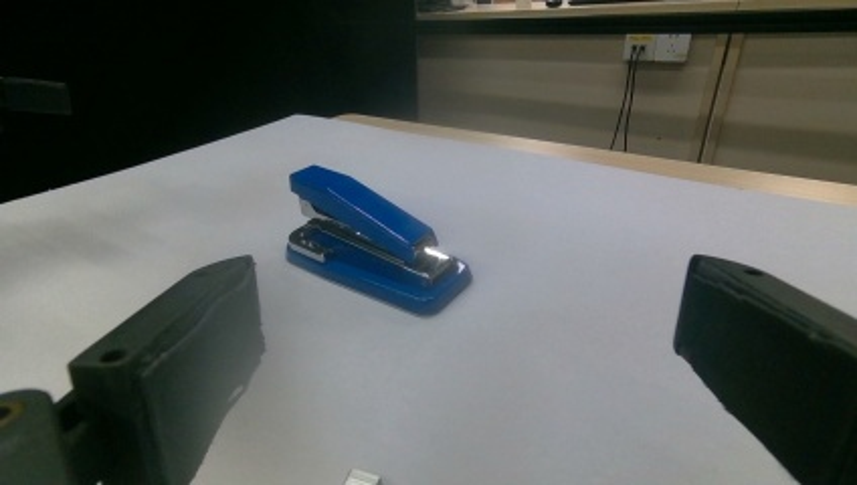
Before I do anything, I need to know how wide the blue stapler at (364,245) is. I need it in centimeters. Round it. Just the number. 6
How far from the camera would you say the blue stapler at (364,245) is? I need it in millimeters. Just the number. 280
